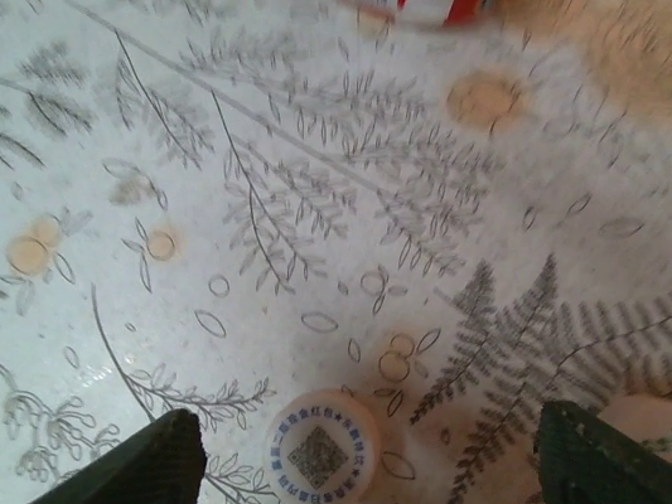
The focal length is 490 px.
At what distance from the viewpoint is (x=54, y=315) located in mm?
150

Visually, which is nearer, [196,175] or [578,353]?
[578,353]

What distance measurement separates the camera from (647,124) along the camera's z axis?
0.464ft

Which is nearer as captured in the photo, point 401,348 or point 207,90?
point 401,348

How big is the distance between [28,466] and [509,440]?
0.136 metres

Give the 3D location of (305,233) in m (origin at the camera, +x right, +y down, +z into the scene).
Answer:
(-0.009, -0.005, 0.146)

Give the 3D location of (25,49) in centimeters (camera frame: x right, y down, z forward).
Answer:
(-10.3, -6.7, 16.9)

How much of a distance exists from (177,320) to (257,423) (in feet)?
0.125

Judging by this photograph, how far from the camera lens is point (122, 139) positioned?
6.25 inches

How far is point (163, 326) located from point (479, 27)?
13.3 cm

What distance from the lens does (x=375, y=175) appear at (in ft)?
0.484

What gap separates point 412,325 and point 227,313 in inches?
2.11

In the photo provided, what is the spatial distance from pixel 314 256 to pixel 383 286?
22mm

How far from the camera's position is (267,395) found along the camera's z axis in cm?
13.9

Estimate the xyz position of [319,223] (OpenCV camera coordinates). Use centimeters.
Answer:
(-0.5, -0.8, 14.6)

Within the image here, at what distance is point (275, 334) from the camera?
14.2 centimetres

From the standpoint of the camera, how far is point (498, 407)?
0.131m

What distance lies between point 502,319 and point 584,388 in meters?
0.029

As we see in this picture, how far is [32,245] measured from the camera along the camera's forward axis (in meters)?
0.155

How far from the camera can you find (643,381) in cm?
12.8
